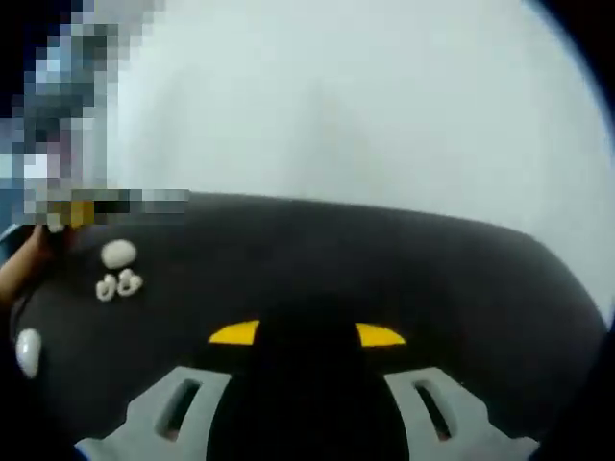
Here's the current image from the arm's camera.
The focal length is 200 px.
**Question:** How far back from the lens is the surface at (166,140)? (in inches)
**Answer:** 27.0

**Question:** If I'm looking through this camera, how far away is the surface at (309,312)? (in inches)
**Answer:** 5.5

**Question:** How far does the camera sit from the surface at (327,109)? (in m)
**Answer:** 0.395

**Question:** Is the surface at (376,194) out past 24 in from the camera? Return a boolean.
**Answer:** False

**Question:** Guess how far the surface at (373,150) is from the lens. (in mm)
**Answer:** 391

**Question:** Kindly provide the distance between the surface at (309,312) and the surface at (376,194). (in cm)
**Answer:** 35.4

